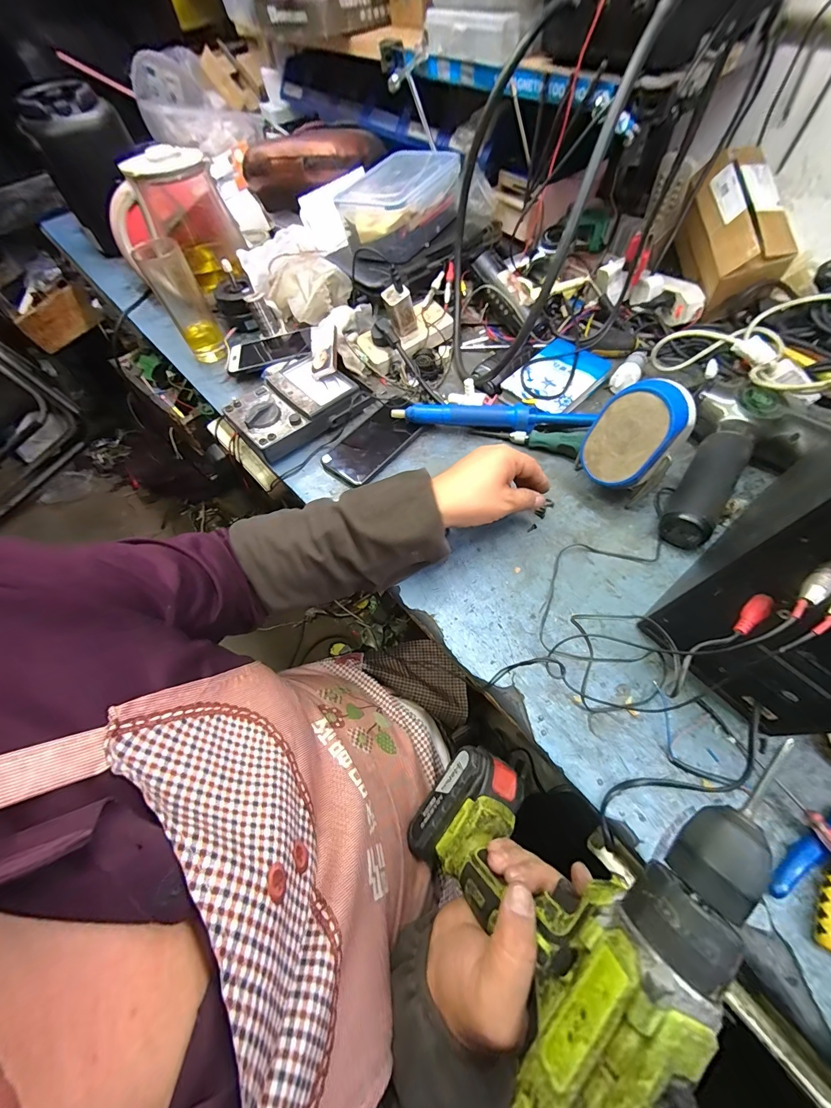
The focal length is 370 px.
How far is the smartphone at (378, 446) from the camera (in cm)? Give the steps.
Edge pixels: (336, 478), (403, 418)
Physical span across the line of sight ≈ 12.5 cm
Apparent span = sqrt((403 - 336)^2 + (478 - 418)^2) = 90 px
Distance = focal length * physical span / apparent span = 370 * 12.5 / 90 = 51.4 cm
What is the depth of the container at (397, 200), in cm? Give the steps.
Edge pixels: (336, 203), (458, 203)
Physical span across the line of sight ≈ 20.2 cm
Apparent span = 458 - 336 = 122 px
Distance = focal length * physical span / apparent span = 370 * 20.2 / 122 = 61.3 cm
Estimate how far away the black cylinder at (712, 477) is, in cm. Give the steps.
Edge pixels: (739, 421), (676, 548)
Physical span across the line of sight ≈ 16.3 cm
Apparent span = sqrt((739 - 676)^2 + (548 - 421)^2) = 142 px
Distance = focal length * physical span / apparent span = 370 * 16.3 / 142 = 42.5 cm
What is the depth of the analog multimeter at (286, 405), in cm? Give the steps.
Edge pixels: (253, 448), (341, 372)
Physical span across the line of sight ≈ 16.9 cm
Apparent span = sqrt((341 - 253)^2 + (448 - 372)^2) = 116 px
Distance = focal length * physical span / apparent span = 370 * 16.9 / 116 = 53.9 cm
